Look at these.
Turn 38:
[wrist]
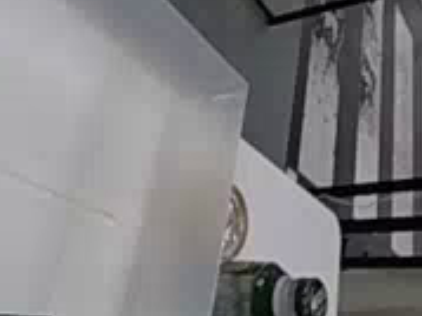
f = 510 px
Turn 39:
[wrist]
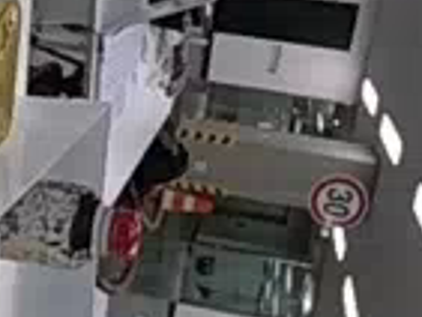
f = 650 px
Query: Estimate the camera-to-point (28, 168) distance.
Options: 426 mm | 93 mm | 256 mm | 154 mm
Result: 426 mm
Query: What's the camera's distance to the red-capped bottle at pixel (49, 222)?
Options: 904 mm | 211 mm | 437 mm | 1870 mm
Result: 437 mm
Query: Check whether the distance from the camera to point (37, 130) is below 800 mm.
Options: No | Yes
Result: Yes
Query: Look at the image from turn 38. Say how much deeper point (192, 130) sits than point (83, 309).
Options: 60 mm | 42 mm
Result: 60 mm
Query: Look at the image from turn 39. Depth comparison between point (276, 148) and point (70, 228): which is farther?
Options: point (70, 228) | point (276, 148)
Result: point (276, 148)
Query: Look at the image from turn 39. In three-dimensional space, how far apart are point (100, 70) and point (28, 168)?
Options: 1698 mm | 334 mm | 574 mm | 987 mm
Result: 987 mm
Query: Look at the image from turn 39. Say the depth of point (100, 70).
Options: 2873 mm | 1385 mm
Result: 1385 mm
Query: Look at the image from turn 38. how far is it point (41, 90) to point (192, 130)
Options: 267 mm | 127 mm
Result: 127 mm
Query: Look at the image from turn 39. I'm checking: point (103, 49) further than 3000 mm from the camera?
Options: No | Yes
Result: No
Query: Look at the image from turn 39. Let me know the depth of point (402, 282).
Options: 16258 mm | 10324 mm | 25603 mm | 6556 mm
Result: 6556 mm
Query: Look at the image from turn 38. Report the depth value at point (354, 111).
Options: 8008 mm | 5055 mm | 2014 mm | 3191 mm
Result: 3191 mm
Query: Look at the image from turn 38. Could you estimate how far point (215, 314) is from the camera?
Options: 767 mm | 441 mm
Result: 441 mm
